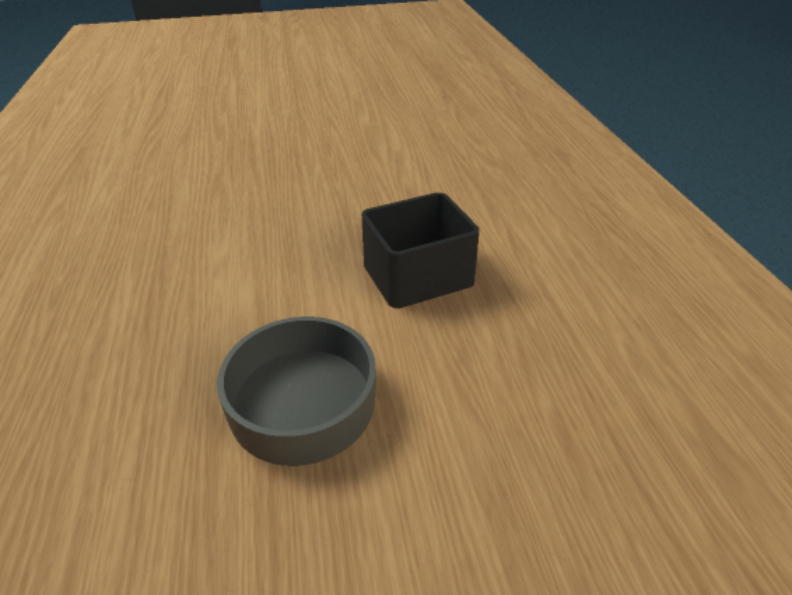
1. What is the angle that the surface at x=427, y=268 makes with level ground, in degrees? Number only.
90
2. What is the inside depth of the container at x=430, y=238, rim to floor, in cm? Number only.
5.5
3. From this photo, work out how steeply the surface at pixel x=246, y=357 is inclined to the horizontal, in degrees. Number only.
88
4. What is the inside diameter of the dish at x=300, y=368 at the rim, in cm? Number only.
10.2
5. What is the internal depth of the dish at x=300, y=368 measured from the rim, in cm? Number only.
3.2
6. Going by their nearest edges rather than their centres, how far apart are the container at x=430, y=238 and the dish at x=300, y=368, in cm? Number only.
6.8
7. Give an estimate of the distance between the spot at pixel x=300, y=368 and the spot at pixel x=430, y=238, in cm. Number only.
19.6
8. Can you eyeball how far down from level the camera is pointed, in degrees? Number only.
41
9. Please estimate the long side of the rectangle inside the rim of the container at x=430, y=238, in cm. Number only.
7.7
